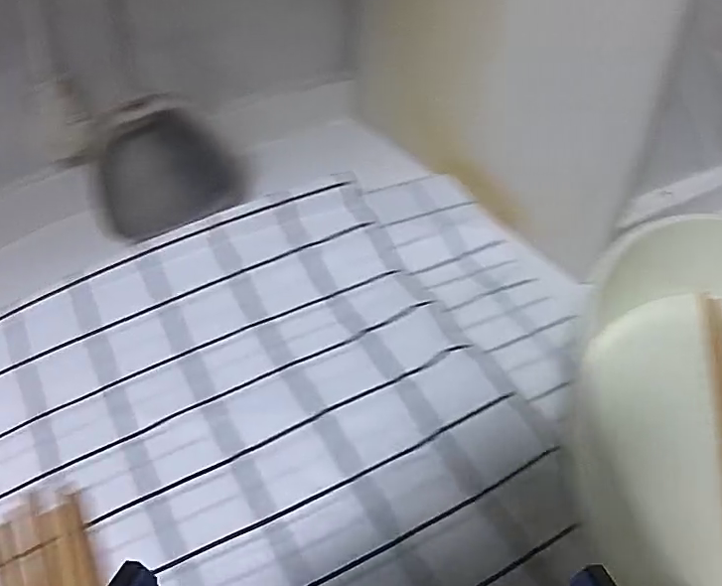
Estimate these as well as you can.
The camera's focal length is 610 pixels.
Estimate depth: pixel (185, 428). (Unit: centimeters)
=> ~31cm.
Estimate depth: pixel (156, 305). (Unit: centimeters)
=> ~36cm.
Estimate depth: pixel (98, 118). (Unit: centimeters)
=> ~42cm.
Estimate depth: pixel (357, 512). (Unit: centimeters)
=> ~27cm.
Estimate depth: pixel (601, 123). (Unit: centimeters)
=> ~33cm.
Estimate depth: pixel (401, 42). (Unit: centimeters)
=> ~45cm.
